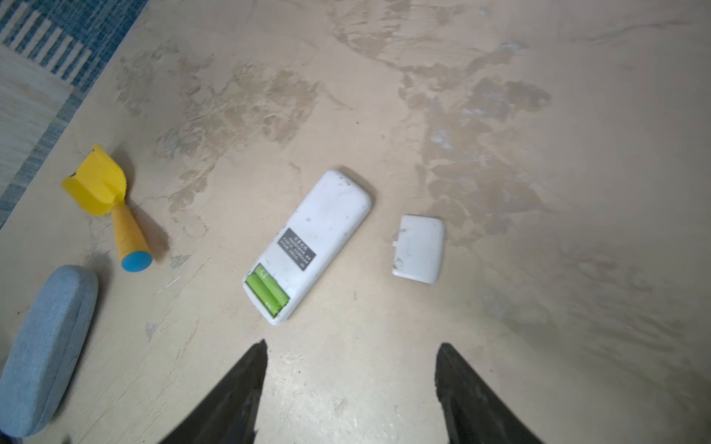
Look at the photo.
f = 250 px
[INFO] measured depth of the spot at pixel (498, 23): 0.236 meters
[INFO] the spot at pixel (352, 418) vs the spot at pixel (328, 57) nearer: the spot at pixel (352, 418)
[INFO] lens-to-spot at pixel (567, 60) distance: 0.210 meters
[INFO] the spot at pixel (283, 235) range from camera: 0.224 meters
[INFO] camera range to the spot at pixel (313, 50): 0.295 meters
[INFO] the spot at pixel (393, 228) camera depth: 0.216 meters
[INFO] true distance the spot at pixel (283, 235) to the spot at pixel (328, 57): 0.199 meters
